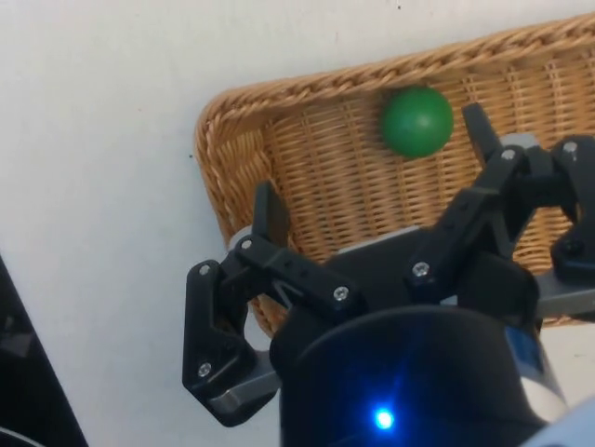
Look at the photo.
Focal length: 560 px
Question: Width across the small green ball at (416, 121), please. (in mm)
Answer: 46 mm

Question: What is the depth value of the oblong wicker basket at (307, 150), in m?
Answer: 0.379 m

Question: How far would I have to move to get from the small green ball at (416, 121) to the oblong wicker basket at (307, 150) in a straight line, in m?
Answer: 0.078 m

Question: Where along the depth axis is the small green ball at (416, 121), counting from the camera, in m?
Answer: 0.337 m

